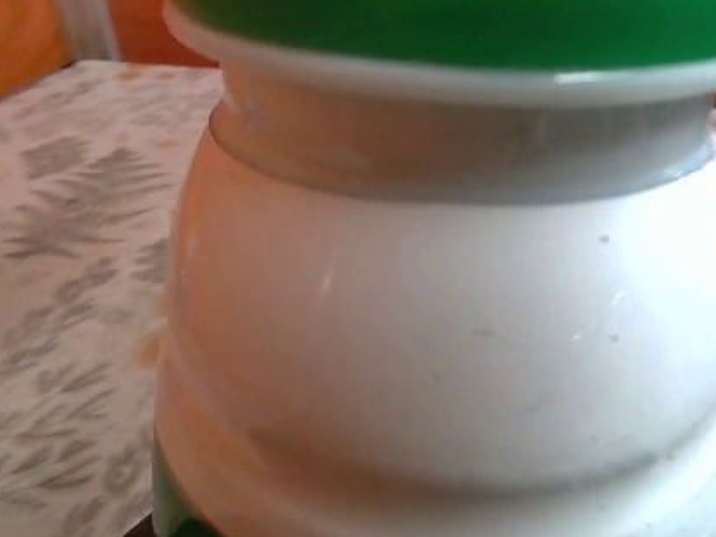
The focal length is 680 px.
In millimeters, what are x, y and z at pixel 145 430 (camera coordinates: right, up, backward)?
(-93, -71, -301)

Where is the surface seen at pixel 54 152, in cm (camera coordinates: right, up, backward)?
(-23.7, 9.1, -54.1)

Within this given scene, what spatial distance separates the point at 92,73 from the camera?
0.69m

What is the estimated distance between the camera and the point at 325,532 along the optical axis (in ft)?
0.18

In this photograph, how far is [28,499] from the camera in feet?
0.90

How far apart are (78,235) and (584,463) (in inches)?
17.13

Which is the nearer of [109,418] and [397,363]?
[397,363]

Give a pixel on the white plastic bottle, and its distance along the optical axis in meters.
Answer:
(454, 373), 0.050 meters

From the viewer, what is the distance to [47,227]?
44.8 cm

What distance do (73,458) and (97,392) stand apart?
0.127 ft

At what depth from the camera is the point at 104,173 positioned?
0.51m

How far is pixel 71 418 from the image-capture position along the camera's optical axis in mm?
308

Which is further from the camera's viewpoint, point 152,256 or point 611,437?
point 152,256

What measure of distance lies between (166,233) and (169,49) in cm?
39.9

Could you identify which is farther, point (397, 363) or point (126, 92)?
point (126, 92)

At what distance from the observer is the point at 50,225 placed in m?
0.45

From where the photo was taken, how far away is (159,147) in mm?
542
